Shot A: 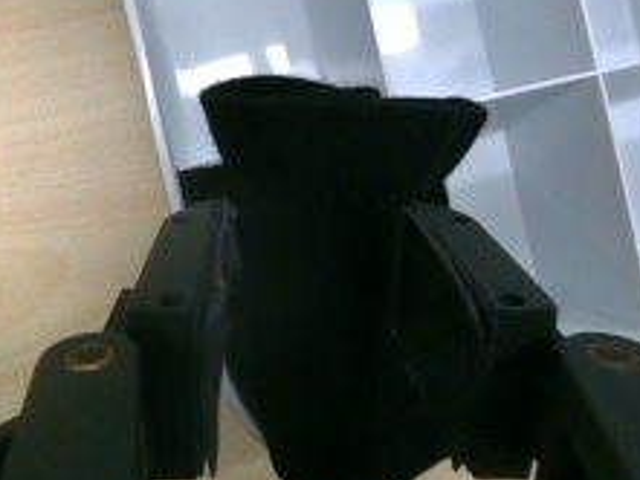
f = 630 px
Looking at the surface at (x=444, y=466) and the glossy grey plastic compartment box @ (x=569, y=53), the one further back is the surface at (x=444, y=466).
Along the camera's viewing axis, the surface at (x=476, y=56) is 9.1 inches out.
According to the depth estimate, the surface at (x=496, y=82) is 9.0 inches from the camera.
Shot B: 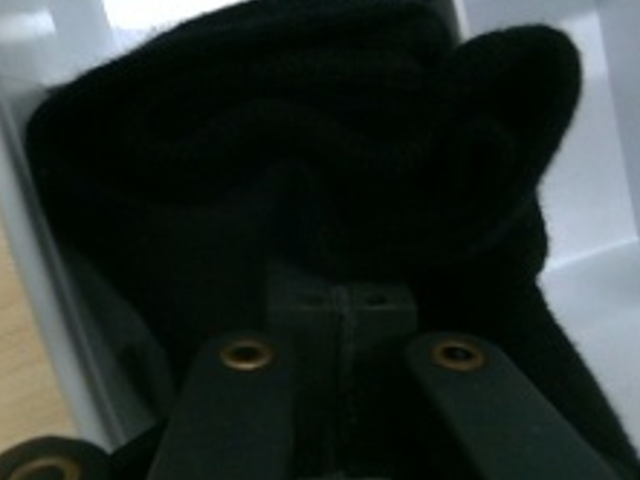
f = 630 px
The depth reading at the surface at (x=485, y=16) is 5.8 inches.
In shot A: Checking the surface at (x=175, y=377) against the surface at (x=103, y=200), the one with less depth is the surface at (x=175, y=377).
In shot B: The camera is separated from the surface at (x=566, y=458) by 2.3 inches.
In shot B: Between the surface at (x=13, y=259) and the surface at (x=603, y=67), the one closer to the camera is the surface at (x=13, y=259).
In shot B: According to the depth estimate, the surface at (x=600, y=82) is 6.2 inches from the camera.
